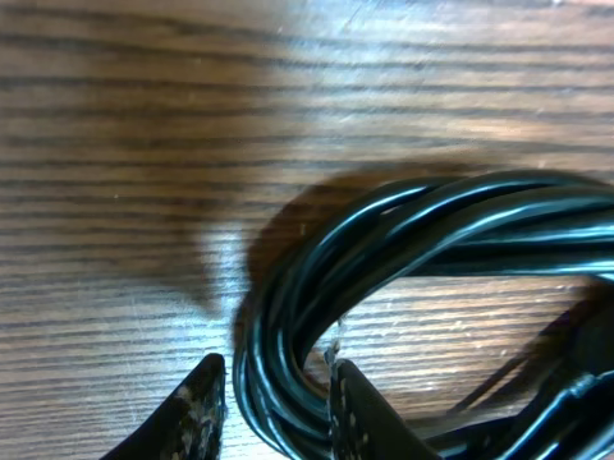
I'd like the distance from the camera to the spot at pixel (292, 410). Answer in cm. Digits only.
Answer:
10.6
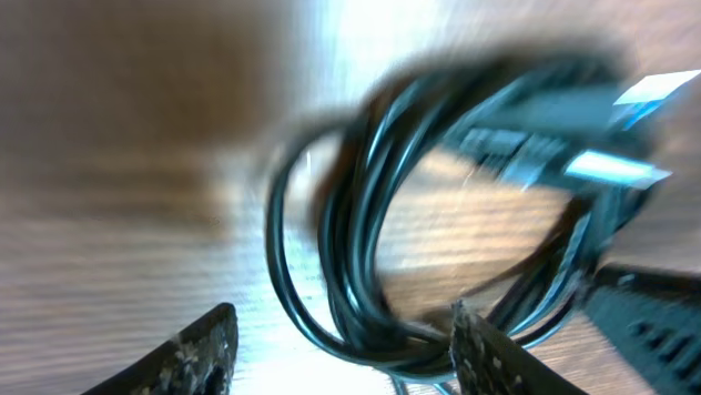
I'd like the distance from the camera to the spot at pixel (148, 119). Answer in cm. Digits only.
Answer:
9.1
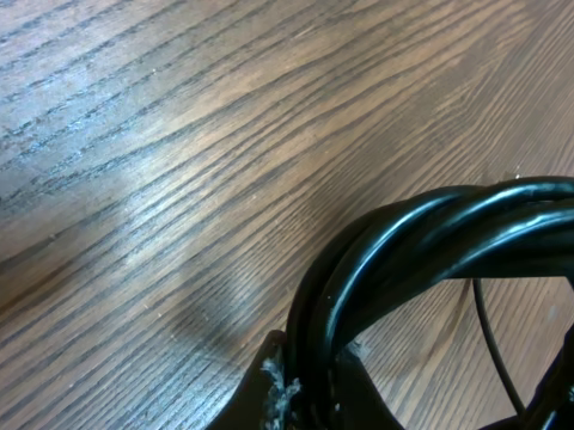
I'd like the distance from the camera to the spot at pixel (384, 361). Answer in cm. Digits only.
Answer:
19.0
